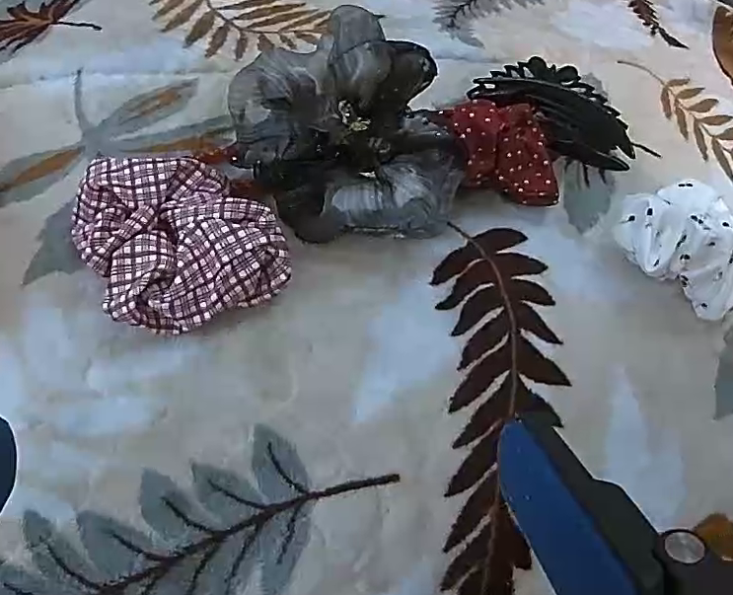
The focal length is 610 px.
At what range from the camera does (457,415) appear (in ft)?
0.740

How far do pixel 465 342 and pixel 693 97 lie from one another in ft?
1.128

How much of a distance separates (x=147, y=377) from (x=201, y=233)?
58mm

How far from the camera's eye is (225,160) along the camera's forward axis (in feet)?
0.955

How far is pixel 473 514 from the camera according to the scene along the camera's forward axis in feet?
0.666

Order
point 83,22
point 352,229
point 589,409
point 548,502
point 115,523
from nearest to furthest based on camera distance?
point 548,502 → point 115,523 → point 589,409 → point 352,229 → point 83,22

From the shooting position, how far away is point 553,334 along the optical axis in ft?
0.845

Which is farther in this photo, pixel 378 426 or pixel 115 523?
pixel 378 426

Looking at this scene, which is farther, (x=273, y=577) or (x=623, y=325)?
(x=623, y=325)

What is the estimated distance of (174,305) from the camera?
20.9cm

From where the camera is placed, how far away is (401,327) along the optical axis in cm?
24.8

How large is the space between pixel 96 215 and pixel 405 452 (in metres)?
0.149

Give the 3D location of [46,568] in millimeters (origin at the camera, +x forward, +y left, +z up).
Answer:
(159, 97, -89)

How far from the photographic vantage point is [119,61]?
1.077 feet

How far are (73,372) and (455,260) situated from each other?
0.171 metres

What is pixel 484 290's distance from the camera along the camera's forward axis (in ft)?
0.878

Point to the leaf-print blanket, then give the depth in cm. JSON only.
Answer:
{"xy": [224, 376], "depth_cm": 21.8}

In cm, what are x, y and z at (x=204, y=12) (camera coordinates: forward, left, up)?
(38.0, 10.8, 20.0)
